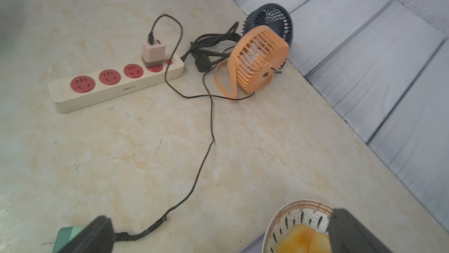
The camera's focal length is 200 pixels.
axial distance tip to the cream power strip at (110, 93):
0.273 metres
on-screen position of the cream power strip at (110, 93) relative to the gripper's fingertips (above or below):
above
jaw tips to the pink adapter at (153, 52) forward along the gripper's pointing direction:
0.325 metres
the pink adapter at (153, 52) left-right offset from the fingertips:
0.116 metres left
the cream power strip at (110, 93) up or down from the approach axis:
down
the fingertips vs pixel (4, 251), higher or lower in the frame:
higher
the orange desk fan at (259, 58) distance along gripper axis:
0.331 metres
